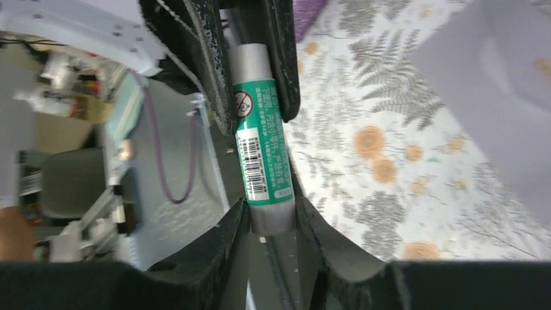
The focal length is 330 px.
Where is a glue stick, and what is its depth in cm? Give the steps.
Pixel: (259, 133)
Endpoints: (244, 45), (277, 233)
Span in pixels = √((277 − 244)² + (233 − 45)²) = 191 px
Real span ≈ 7.3 cm
Distance from the camera = focal length × real span / span in pixels = 330 × 7.3 / 191 = 12.6 cm
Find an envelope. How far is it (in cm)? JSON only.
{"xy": [507, 70], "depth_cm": 31.0}
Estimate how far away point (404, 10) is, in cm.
39.0
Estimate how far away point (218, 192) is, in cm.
58.2
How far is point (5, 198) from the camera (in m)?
1.983
